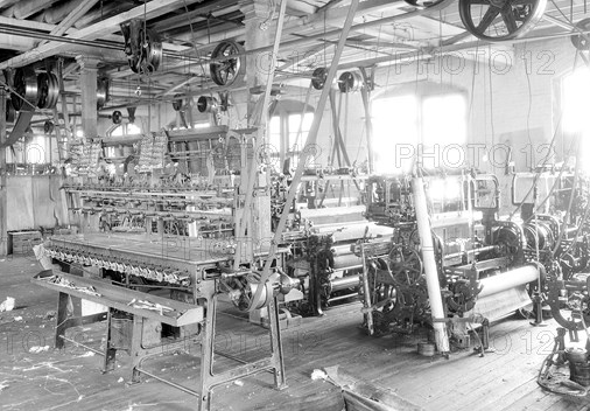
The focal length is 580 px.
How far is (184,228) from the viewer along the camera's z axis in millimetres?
5865

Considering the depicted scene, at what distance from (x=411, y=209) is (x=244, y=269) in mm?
2302

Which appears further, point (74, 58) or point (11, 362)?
point (74, 58)

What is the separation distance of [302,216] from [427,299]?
2.07 meters

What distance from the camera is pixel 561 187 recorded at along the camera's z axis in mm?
7894

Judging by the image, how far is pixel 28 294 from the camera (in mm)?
7420

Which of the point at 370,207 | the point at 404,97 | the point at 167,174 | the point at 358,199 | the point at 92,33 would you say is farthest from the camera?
the point at 404,97

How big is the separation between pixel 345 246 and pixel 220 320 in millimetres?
1614

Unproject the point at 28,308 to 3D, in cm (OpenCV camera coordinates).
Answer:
(-310, 120, 667)

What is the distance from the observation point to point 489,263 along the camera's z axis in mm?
5962

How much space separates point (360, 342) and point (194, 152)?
235 centimetres

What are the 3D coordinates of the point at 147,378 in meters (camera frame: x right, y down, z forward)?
(-1.12, 1.31, 4.38)

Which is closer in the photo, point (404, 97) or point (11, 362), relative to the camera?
point (11, 362)

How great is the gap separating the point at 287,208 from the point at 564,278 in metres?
4.58

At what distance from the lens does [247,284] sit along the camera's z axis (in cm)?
371

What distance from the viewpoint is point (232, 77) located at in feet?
22.5

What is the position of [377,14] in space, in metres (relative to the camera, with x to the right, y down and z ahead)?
(1.13, -2.62, 7.97)

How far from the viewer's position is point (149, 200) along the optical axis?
4516mm

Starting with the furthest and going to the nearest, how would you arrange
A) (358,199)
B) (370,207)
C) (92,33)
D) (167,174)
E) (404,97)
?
(404,97) → (358,199) → (92,33) → (370,207) → (167,174)

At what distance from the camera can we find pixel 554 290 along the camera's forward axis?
4.74m

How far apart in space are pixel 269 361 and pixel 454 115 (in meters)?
8.83

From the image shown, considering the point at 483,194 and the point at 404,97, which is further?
the point at 404,97

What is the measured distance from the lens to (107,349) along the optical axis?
445cm
